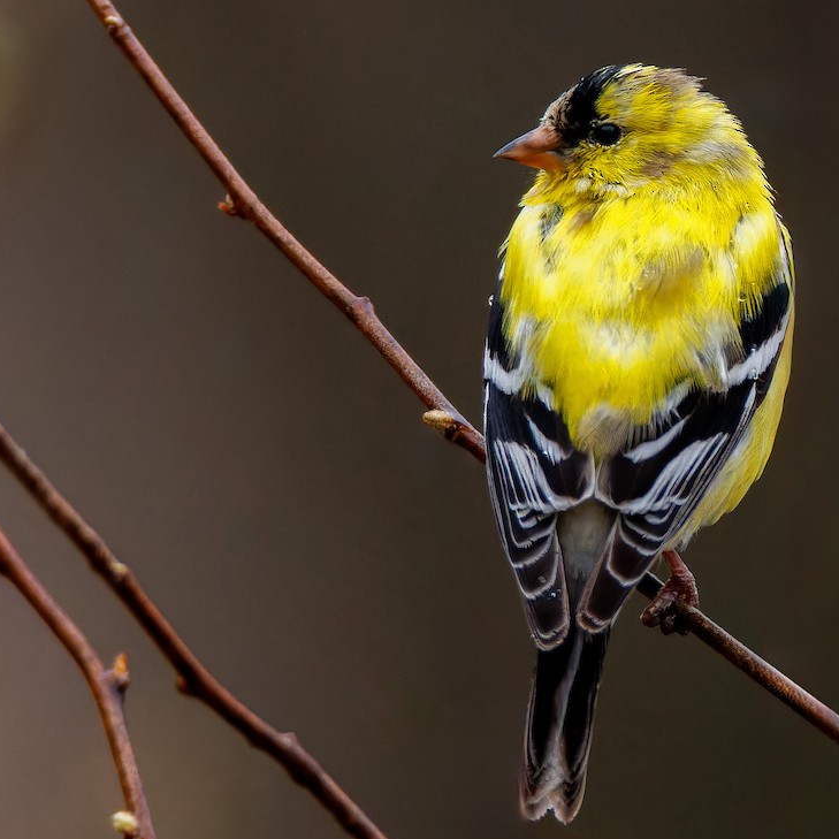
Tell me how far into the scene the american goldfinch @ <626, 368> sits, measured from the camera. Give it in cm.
30.1 centimetres
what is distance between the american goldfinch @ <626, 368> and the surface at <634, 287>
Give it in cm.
1.5 centimetres
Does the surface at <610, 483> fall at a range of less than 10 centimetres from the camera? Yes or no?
No
